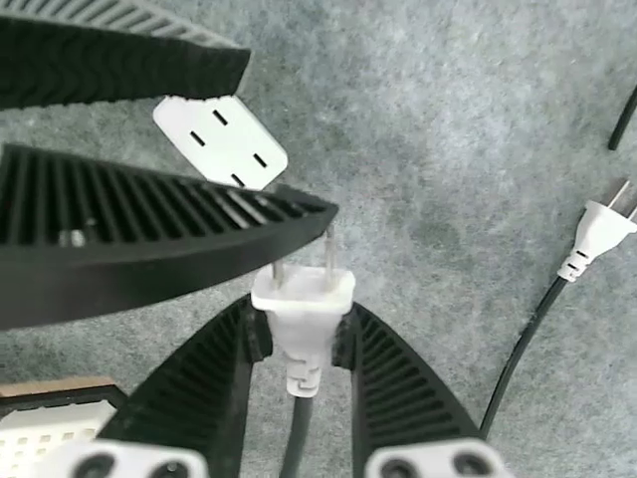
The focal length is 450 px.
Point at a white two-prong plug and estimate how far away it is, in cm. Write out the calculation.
Pixel: (306, 301)
Edges: (270, 333), (352, 300)
Span in the image = √((352 - 270)² + (333 - 300)²) = 88 px
Physical span ≈ 2.5 cm
Distance = focal length × physical span / span in the image = 450 × 2.5 / 88 = 12.8 cm
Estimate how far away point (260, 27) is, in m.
0.194
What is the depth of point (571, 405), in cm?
26.9
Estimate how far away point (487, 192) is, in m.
0.218
